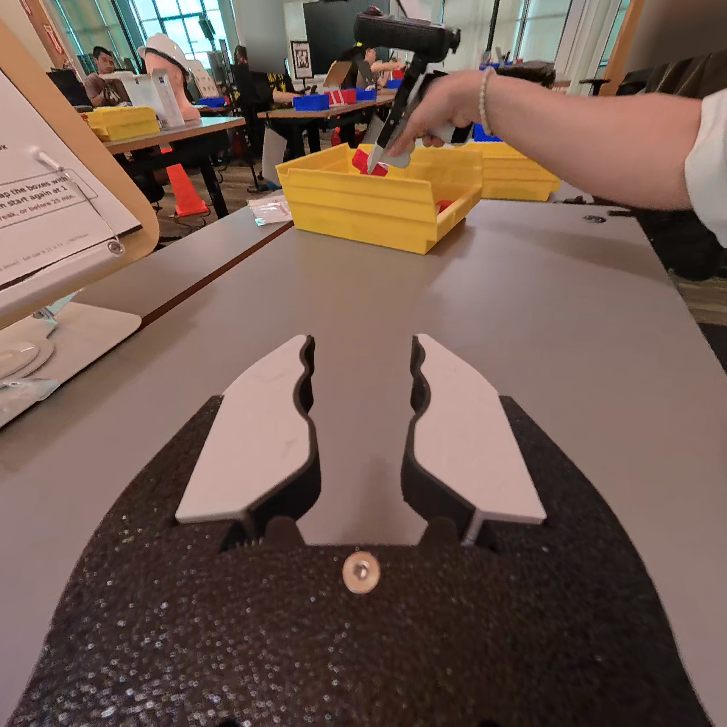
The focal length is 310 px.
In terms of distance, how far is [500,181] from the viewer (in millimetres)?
817

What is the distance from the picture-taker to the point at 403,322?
348mm

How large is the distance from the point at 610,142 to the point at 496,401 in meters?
0.402

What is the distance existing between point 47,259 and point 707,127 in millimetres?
591

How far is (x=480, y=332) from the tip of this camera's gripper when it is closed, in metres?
0.224

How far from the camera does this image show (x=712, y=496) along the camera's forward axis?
195 millimetres

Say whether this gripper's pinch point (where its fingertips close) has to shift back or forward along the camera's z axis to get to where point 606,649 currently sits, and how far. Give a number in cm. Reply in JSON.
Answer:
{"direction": "back", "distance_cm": 10.1}

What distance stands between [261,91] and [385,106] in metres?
1.450

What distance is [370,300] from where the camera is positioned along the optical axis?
0.385 m

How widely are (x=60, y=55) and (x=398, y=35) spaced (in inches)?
293.89

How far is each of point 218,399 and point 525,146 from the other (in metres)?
0.462

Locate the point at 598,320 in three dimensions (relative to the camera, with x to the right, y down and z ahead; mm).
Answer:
(255, -47, 331)

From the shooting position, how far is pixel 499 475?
0.068 meters

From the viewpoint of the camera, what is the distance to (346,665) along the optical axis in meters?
0.040

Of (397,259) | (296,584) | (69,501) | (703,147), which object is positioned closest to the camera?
(296,584)

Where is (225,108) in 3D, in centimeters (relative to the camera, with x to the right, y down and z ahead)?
(-187.1, -344.3, 412.4)

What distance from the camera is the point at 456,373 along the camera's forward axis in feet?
0.329

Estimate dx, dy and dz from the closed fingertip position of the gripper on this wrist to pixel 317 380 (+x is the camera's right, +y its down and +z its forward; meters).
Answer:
(-0.044, 0.027, 0.148)

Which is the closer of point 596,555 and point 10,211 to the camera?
point 596,555

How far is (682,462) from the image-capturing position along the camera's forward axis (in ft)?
0.696

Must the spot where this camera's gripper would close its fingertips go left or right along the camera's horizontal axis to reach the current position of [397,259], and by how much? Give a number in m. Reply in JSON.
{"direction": "right", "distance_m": 0.051}

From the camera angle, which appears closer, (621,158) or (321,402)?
(321,402)

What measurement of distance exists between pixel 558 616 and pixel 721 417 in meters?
0.314

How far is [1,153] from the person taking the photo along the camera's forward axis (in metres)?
0.243

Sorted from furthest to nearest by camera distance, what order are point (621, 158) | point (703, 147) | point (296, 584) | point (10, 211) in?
point (621, 158), point (703, 147), point (10, 211), point (296, 584)

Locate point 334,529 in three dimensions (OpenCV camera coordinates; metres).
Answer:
(-0.019, 0.106, 0.194)

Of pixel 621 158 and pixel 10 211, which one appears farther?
pixel 621 158
